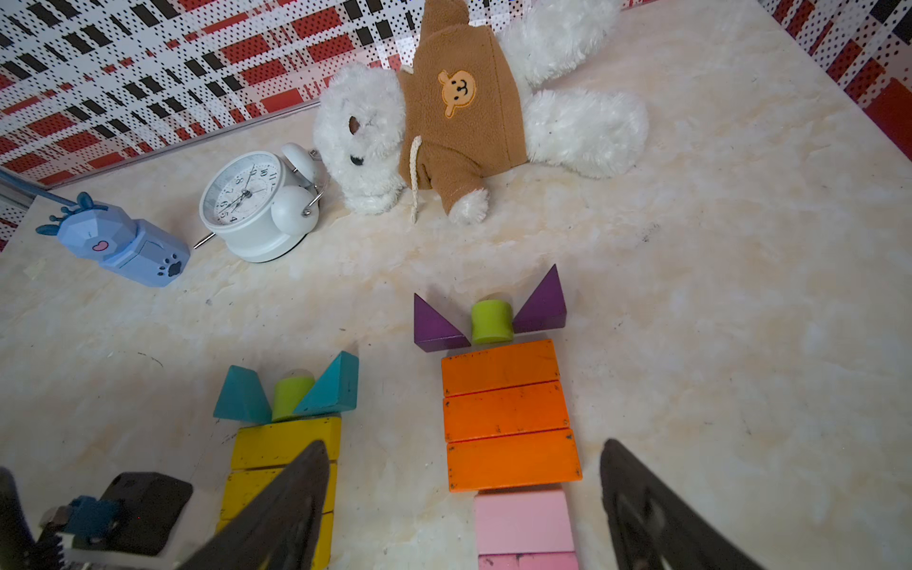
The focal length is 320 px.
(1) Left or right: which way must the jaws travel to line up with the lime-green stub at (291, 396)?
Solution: Left.
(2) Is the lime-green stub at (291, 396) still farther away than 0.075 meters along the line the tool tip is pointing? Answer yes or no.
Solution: Yes.
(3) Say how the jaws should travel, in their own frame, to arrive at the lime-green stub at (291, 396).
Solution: Left 0.146 meters, down 0.119 meters and forward 0.141 meters.
